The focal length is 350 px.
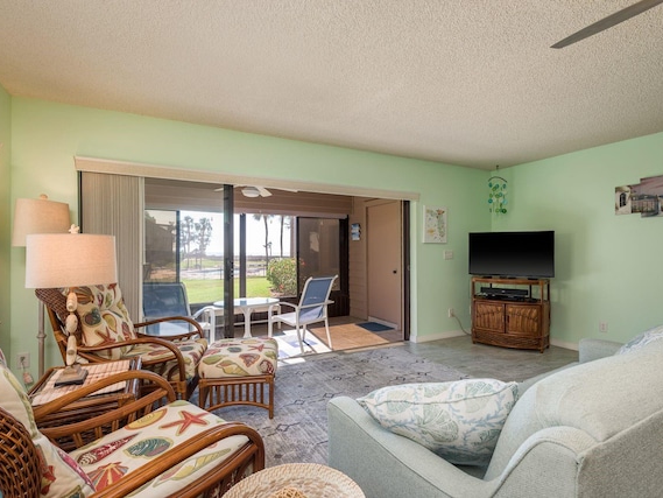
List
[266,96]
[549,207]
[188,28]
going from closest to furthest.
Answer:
1. [188,28]
2. [266,96]
3. [549,207]

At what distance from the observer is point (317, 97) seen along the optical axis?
9.13ft

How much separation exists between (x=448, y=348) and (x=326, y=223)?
3203 millimetres

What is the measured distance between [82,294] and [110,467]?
1.44 meters

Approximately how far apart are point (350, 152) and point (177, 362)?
2.93 m

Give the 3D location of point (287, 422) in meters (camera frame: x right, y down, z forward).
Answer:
(-0.31, 1.21, 2.48)

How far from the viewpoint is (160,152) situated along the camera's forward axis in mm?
3281

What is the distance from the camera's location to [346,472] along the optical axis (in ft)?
4.05

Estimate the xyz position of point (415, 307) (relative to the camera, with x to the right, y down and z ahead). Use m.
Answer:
(1.12, 0.77, 4.68)

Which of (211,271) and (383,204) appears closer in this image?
(211,271)

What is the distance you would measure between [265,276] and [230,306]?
2.51m

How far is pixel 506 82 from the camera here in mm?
2488

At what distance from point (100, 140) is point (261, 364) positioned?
2.33 metres

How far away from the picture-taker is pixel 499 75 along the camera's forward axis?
2.40m

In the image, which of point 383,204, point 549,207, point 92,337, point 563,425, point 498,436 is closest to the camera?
point 563,425

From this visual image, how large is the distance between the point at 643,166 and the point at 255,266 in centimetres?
530

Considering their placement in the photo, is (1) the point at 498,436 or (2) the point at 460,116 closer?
(1) the point at 498,436

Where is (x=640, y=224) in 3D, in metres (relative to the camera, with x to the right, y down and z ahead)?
(3.29, -0.26, 3.70)

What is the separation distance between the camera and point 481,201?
521 centimetres

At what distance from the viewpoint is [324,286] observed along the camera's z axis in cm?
431

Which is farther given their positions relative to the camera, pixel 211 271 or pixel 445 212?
pixel 445 212

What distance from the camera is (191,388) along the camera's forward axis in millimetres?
2668

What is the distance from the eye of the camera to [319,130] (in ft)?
11.6
